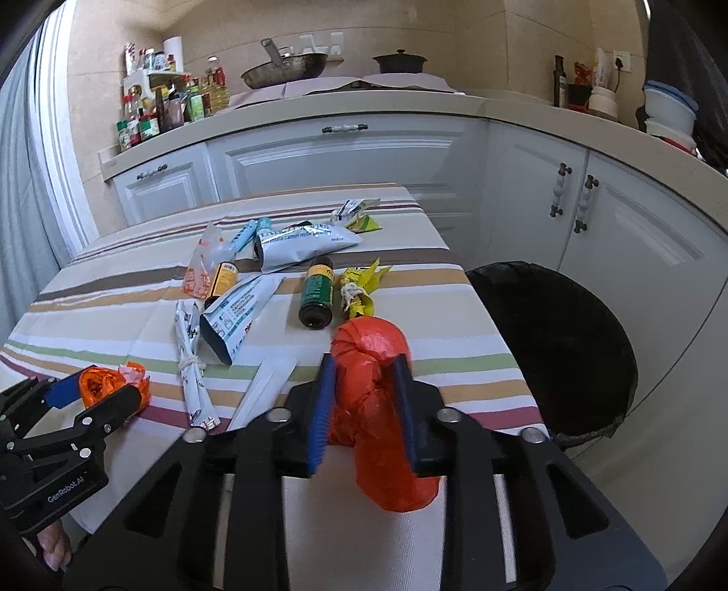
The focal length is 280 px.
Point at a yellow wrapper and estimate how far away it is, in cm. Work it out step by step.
Position in the image: (357, 284)
Edges: (339, 279), (372, 292)
Size in the image = √((372 − 339)² + (292 − 279)²) = 35 px
Actual size ≈ 2.7 cm
Depth = focal length × actual size / size in the image = 280 × 2.7 / 35 = 21.6 cm
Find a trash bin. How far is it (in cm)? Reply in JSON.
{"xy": [572, 352], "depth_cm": 33.4}
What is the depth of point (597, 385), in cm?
26.4
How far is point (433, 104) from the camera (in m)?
0.616
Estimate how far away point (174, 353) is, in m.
0.178
